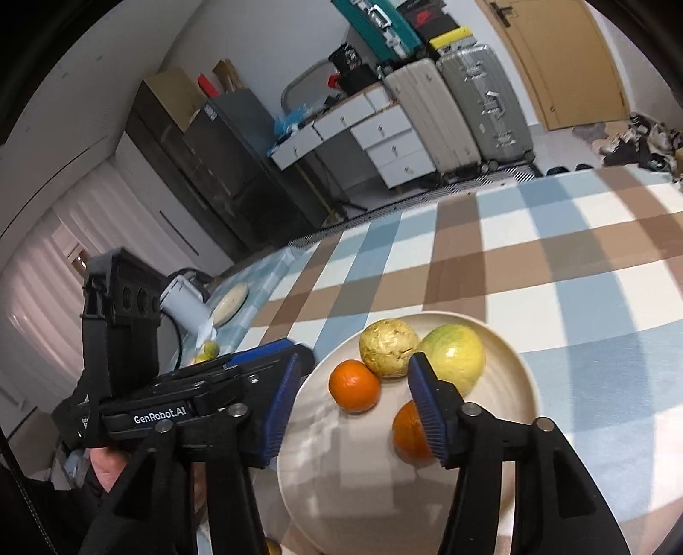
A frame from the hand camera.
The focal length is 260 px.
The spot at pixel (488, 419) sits 7.0 centimetres from the camera.
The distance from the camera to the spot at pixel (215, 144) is 162.0 centimetres.
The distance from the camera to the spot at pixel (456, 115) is 111.0 centimetres.
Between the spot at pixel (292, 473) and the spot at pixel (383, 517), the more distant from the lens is the spot at pixel (292, 473).
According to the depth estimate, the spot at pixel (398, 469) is 15.3 centimetres from the camera.
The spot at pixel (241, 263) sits 271.5 centimetres from the camera.
